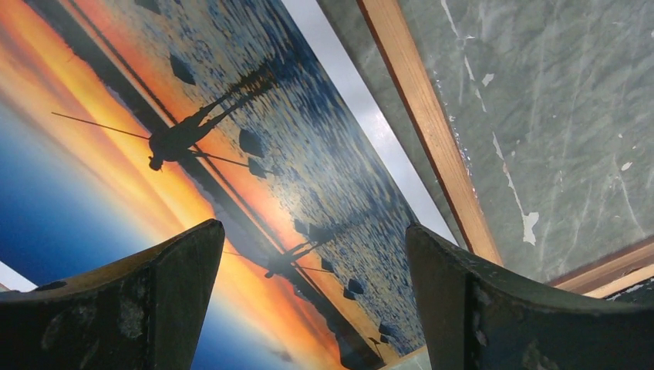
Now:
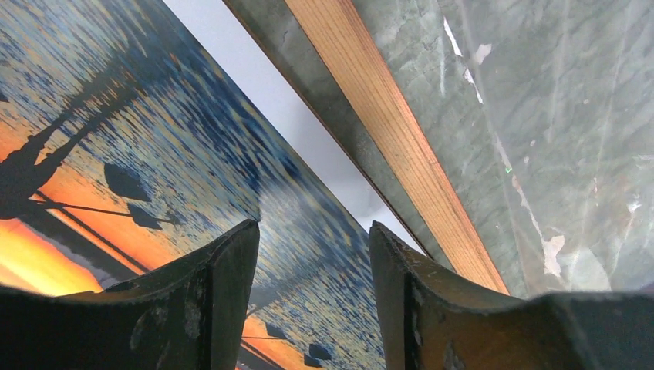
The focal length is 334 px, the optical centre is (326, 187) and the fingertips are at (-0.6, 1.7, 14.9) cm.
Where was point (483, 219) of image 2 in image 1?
[481, 194]
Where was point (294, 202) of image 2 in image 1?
[357, 166]
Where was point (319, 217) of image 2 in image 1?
[372, 178]
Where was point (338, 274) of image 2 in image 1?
[378, 224]
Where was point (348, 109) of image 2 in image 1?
[400, 107]
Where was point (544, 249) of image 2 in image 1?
[523, 221]
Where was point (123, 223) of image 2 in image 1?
[242, 171]
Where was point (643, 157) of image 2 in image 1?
[593, 159]
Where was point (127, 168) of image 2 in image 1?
[254, 133]
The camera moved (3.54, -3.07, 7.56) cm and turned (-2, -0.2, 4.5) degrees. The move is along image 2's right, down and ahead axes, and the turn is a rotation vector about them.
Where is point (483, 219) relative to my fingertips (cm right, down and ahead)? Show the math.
In image 1: (481, 194)
Lens distortion: small
Without the rotation = (481, 194) rotated by (2, 0.2, -4.5) degrees = (482, 170)
Disparity in y = 170 - 219 = -49 px
Pixels from centre = 170 - 187 = -17 px
Depth = (focal length · move down - pixels from centre · move ahead) / disparity = (334 · (-3.07) - (-17) · 7.56) / (-49) = (-1025.38 - (-128.52)) / (-49) = -896.86 / (-49) = 18.3 cm
Right of the camera = (x - centre x) · depth / focal length = (483 - 326) · 18.3 / 334 = 8.6 cm
Down from the camera = (y - centre y) · depth / focal length = (219 - 187) · 18.3 / 334 = 1.8 cm
Offset = (right, down, depth) - fingertips = (8.6, 1.8, 18.3) - (-0.6, 1.7, 14.9) = (9.2, 0.1, 3.4) cm
Between the fingers? no
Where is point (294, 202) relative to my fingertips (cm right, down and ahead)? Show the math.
In image 1: (357, 166)
Lens distortion: small
Without the rotation = (357, 166) rotated by (2, 0.2, -4.5) degrees = (356, 152)
Disparity in x = 356 - 294 = 62 px
Pixels from centre = 356 - 326 = 30 px
Depth = (focal length · move right - pixels from centre · move ahead) / disparity = (334 · 3.54 - 30 · 7.56) / 62 = (1182.36 - 226.8) / 62 = 955.56 / 62 = 15.4 cm
Right of the camera = (x - centre x) · depth / focal length = (294 - 326) · 15.4 / 334 = -1.5 cm
Down from the camera = (y - centre y) · depth / focal length = (202 - 187) · 15.4 / 334 = 0.7 cm
Offset = (right, down, depth) - fingertips = (-1.5, 0.7, 15.4) - (-0.6, 1.7, 14.9) = (-0.9, -1.0, 0.5) cm
Between the fingers? maybe
